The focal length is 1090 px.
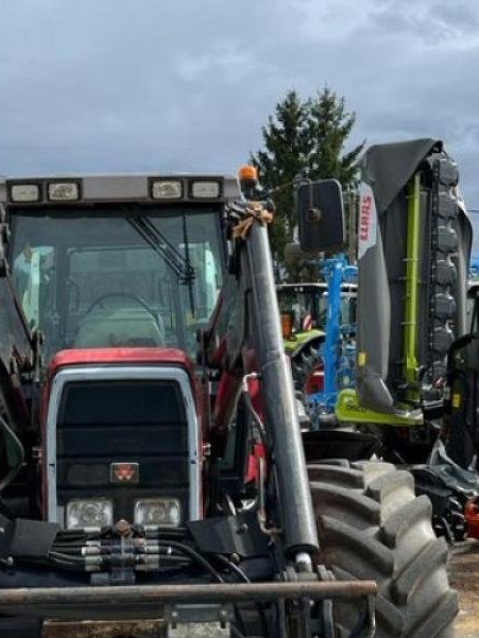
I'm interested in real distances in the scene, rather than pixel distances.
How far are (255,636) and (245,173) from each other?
214cm

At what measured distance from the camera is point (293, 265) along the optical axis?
556 cm

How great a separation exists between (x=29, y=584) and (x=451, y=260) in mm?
5519

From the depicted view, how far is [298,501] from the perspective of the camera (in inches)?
139

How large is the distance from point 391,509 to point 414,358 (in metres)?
4.58

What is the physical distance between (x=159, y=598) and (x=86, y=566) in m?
0.48

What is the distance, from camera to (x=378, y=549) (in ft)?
12.1

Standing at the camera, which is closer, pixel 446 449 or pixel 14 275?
pixel 14 275

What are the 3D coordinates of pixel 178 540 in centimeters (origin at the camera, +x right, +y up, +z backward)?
(-22, -80, -388)

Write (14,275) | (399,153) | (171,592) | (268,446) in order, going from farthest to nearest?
1. (399,153)
2. (14,275)
3. (268,446)
4. (171,592)

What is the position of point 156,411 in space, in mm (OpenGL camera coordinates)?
(-322, -359, -4207)

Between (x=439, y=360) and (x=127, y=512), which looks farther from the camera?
(x=439, y=360)

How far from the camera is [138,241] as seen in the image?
4718 mm

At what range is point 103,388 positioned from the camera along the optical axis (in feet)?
13.7

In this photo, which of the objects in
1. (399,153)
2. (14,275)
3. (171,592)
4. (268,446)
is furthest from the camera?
(399,153)

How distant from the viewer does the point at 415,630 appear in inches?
139

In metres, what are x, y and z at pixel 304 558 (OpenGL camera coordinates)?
(0.20, -0.76, -3.41)

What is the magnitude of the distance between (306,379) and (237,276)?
10.4 m

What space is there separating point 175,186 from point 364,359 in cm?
413

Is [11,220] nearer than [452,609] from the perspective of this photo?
No

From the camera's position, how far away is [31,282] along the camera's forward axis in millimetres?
4716

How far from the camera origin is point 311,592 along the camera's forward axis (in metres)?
3.20

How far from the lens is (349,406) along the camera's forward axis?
935 centimetres
